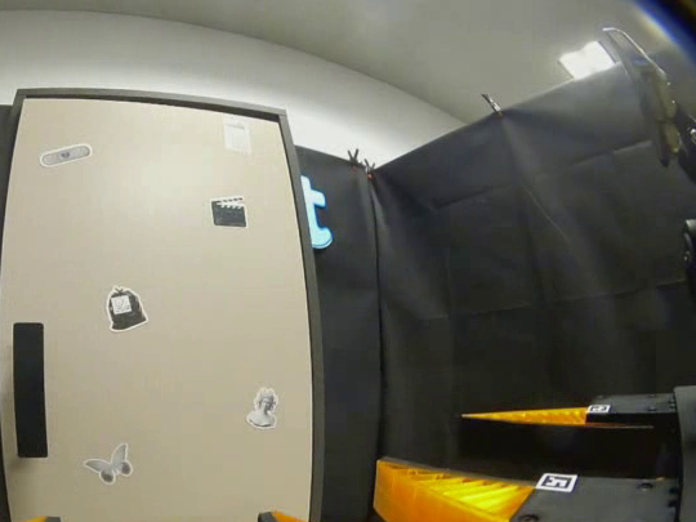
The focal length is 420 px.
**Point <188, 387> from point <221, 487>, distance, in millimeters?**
Estimated: 143 millimeters.

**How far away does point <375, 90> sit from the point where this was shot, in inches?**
About 71.6 inches.

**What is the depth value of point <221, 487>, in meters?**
Depth: 0.387 meters.

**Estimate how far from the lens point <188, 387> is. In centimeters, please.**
40.1 centimeters, roughly.

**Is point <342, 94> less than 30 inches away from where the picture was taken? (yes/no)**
no

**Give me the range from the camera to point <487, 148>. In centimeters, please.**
Estimated at 128.0 centimeters.

